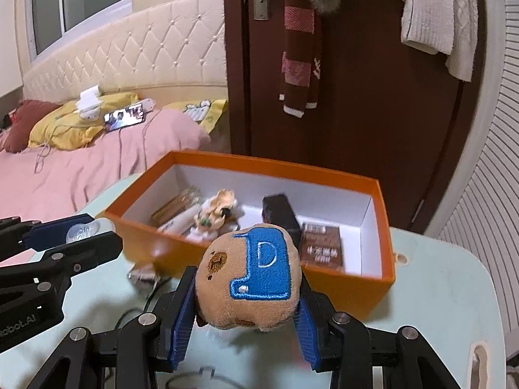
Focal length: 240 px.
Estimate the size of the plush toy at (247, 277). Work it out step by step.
Physical size ≈ 4.4 cm
Edges: (246, 326), (250, 227)
Size in pixels = √((250 − 246)² + (326 − 227)²) = 99 px
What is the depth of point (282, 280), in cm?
9.2
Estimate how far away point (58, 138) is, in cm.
67.4
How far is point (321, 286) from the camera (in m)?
0.146
